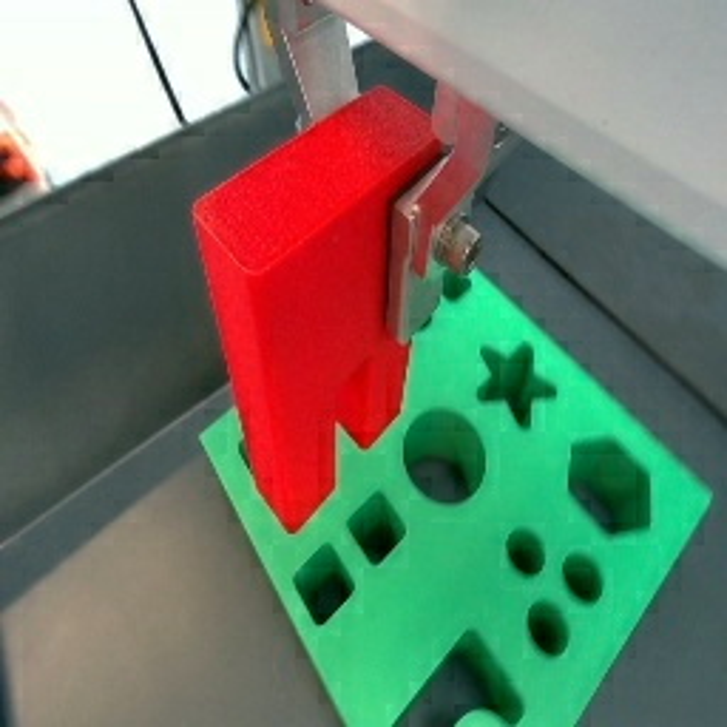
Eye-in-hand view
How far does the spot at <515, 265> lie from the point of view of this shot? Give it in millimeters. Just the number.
432
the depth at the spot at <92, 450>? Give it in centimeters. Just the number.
32.5
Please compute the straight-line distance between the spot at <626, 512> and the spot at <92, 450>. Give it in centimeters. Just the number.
37.8
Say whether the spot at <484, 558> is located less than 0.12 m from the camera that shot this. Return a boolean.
false
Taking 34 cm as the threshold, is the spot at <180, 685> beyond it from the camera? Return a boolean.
false
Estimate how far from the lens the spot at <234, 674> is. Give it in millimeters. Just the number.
271
